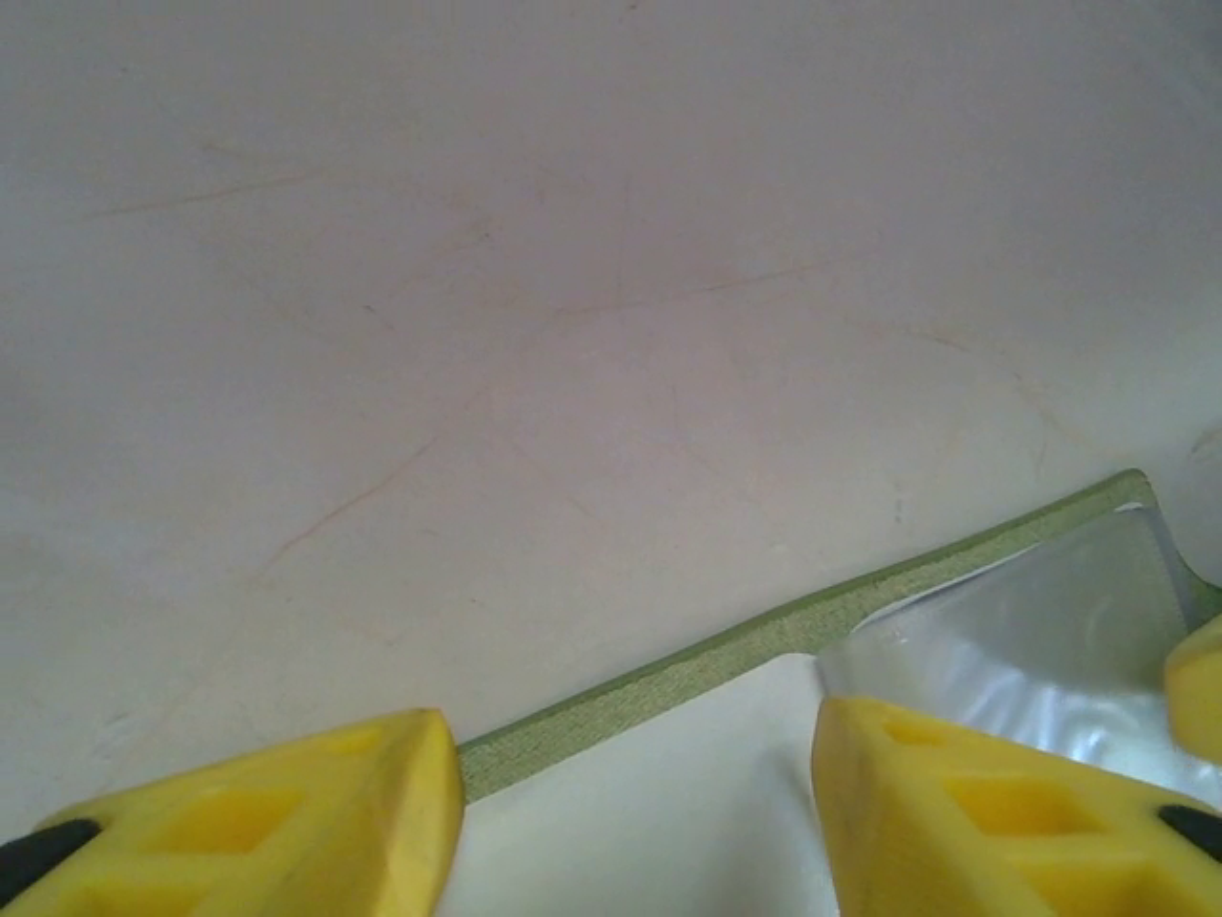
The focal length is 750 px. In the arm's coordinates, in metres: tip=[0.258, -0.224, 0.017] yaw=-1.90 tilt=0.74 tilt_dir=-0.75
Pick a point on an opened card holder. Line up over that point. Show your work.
Opened card holder: at (800, 621)
Spot straight below the gripper: (611, 731)
Gap right in the image ~ 0.029 m
Gap up in the image ~ 0.014 m
Image right, in the arm's axes = (cos(yaw), sin(yaw)) = (cos(-1.90), sin(-1.90)) = (-0.323, -0.946)
Image up, in the arm's axes = (-sin(yaw), cos(yaw)) = (0.946, -0.323)
Move = gap right * image right + gap up * image up = 0.029 * (-0.323, -0.946) + 0.014 * (0.946, -0.323) = (0.004, -0.032) m
New position = tip + move = (0.258, -0.224) + (0.004, -0.032) = (0.262, -0.256) m
Length of the move = sqrt(0.004**2 + (-0.032)**2) = 0.032 m
Lined up before moving (within 0.02 m)? 0.032 >= 0.02, so no
